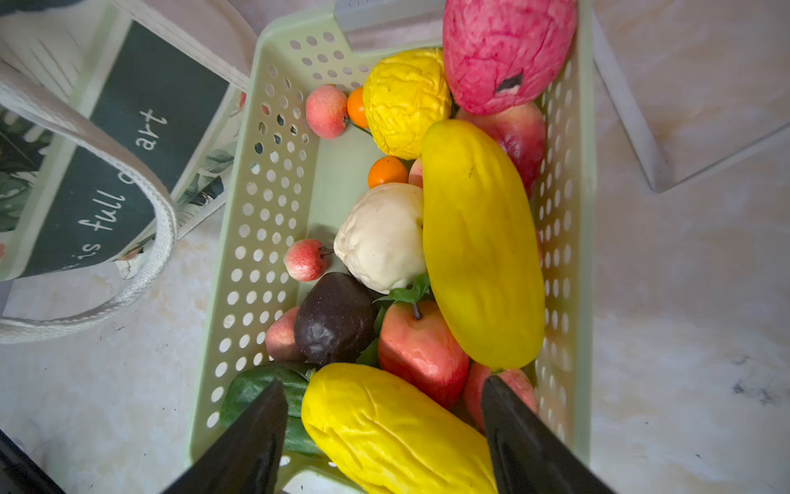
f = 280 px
> If I put my fingers on the left side of the small glossy pink-red round fruit at 305,259, from the camera's view, are they between the small glossy pink-red round fruit at 305,259 and the bag handle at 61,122?
yes
> From the camera's view, which of the two is not the leftmost: the long yellow fruit at 478,234 or the bag handle?
the long yellow fruit
> Looking from the camera, where would a wedge on the small glossy pink-red round fruit at 305,259 stop it from drifting sideways into the long yellow fruit at 478,234, right or left?
right
> Which is safer from a crop that removes the top part of the photo, the bag handle or the small glossy pink-red round fruit at 305,259?
the small glossy pink-red round fruit
> Moving straight at a fixed speed, which of the bag handle or the small glossy pink-red round fruit at 305,259 would take the camera more seconds to touch?
the small glossy pink-red round fruit
